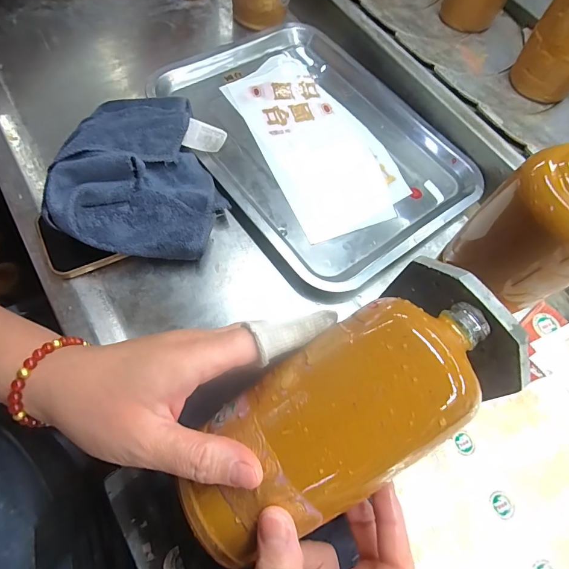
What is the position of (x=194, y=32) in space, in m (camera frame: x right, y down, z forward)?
(-0.127, -0.352, 0.511)

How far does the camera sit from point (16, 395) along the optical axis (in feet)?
0.603

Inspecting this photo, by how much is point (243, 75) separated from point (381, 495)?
491 mm

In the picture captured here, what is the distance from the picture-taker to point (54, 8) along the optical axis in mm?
506

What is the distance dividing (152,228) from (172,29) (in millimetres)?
360

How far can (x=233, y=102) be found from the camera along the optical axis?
0.454 m

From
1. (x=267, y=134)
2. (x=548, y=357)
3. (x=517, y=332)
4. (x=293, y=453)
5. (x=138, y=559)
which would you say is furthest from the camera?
(x=267, y=134)

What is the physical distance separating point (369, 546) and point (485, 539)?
0.123 meters

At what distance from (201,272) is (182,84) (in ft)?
0.840

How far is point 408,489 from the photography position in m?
0.282

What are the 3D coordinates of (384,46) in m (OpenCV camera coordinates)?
(0.126, -0.302, 0.471)

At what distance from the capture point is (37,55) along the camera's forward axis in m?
0.466

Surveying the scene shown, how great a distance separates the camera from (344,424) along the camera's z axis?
0.176 meters

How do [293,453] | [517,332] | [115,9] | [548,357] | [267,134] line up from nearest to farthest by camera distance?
[293,453] → [517,332] → [548,357] → [267,134] → [115,9]

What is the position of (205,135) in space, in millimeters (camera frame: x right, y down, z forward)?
(-81, -152, 374)

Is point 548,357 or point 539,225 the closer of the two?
point 539,225

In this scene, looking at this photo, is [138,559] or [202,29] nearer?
[138,559]

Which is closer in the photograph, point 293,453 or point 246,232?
point 293,453

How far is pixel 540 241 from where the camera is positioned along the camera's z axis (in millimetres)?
249

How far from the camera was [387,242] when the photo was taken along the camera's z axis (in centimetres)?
38.7

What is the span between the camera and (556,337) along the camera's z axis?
359mm

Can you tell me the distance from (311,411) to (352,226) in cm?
25.7

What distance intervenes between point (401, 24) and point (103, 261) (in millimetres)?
507
